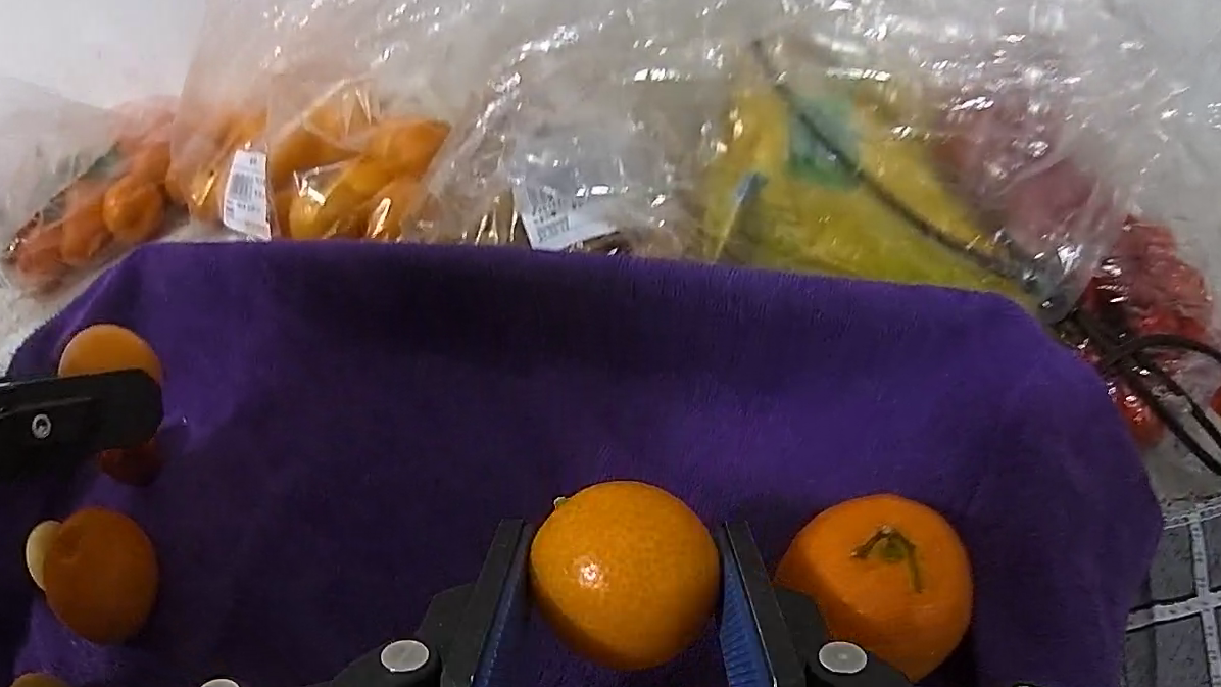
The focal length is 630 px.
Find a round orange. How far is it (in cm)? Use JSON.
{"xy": [625, 566], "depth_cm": 9.9}
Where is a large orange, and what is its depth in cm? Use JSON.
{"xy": [880, 560], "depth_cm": 11.0}
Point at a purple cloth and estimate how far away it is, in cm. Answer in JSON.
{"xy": [358, 404], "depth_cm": 18.6}
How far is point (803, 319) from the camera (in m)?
0.163
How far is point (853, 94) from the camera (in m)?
0.171
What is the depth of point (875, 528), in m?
0.115
